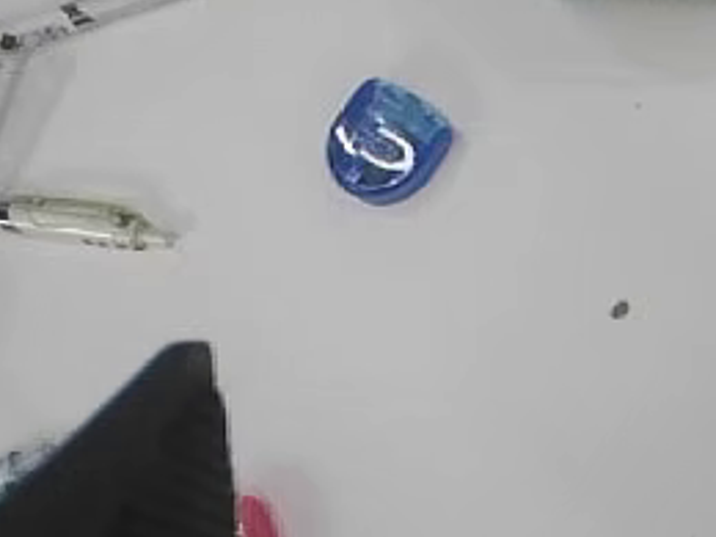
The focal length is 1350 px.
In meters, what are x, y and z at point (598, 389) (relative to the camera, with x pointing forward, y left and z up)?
(0.452, -0.080, -0.040)

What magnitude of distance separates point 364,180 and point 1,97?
14.7 cm

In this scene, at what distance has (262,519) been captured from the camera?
1.548 ft

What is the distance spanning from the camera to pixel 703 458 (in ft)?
1.447

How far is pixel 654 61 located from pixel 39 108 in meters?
0.229

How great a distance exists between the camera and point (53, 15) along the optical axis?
511mm

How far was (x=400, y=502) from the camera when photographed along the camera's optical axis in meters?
0.467

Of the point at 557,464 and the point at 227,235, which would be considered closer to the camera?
the point at 557,464

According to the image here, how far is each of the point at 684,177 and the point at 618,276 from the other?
0.041m

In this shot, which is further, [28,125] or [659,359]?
[28,125]

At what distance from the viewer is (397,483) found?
0.468 meters

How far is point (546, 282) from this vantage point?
46.0cm

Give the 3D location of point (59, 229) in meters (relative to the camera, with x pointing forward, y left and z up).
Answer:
(0.503, 0.106, 0.015)

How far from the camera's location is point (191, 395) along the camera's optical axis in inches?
4.27

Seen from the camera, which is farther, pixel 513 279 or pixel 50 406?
pixel 50 406

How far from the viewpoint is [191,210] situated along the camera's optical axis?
49.9cm

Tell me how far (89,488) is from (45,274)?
42.7 cm

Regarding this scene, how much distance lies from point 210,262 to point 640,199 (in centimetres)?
15.4

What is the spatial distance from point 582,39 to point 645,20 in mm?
23

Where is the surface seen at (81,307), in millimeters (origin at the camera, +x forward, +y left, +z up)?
(507, 98, -13)

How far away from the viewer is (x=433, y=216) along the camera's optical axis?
0.473 meters
